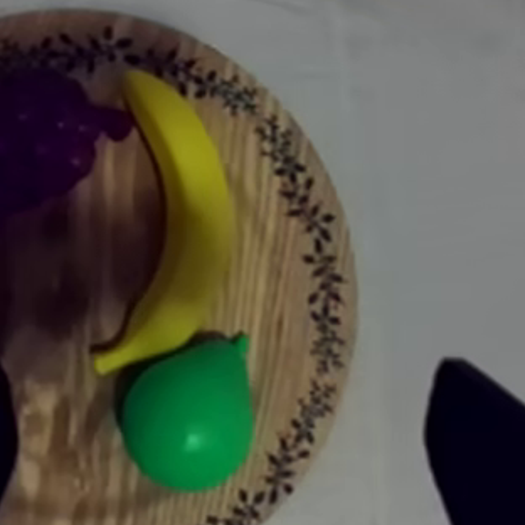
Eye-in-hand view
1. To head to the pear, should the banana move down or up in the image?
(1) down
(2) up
(1) down
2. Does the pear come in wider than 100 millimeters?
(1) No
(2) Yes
(1) No
